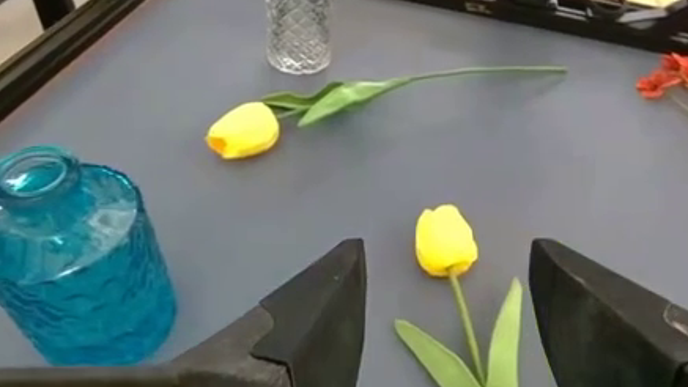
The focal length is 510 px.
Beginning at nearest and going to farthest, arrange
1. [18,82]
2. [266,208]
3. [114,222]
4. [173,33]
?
[114,222] → [266,208] → [18,82] → [173,33]

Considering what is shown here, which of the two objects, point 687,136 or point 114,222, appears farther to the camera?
point 687,136

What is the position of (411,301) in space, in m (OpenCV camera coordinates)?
(0.039, 0.061, 0.288)

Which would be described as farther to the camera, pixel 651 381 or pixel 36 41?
pixel 36 41

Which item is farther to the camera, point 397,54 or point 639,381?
point 397,54

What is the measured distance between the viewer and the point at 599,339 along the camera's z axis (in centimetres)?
7.3

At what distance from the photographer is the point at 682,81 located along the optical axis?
0.445m

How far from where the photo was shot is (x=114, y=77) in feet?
1.348

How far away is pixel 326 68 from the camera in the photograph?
438mm

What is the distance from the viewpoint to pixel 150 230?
23.6 cm

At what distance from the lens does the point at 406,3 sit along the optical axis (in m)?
0.525

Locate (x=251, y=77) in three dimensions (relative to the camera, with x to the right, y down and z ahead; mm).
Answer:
(-74, -94, 422)

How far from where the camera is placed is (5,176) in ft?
0.624

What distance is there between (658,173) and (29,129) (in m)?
0.458

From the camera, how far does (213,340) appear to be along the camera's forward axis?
0.068 metres

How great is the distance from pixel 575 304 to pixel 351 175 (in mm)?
277

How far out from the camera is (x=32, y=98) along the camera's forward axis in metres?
0.389

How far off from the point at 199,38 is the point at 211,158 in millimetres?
150

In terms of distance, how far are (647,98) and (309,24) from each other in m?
0.312

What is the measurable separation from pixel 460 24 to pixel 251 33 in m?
0.208

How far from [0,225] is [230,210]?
0.141m

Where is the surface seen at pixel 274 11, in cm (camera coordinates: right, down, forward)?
(-5.1, -13.8, 39.0)

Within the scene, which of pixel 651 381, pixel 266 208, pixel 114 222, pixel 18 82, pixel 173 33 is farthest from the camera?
pixel 173 33
